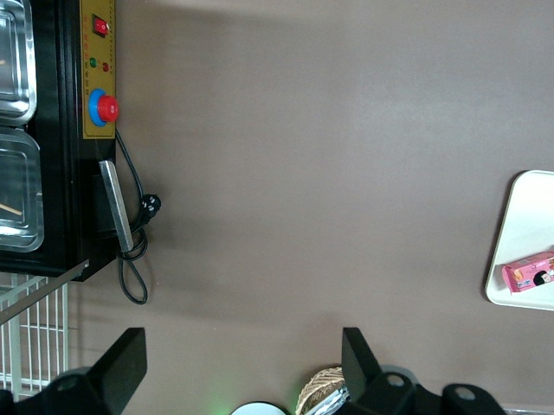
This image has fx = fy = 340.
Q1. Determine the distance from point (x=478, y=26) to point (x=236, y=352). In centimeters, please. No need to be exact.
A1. 72 centimetres

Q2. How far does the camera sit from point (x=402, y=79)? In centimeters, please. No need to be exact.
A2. 55 centimetres

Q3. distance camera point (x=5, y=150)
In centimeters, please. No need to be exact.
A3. 45 centimetres

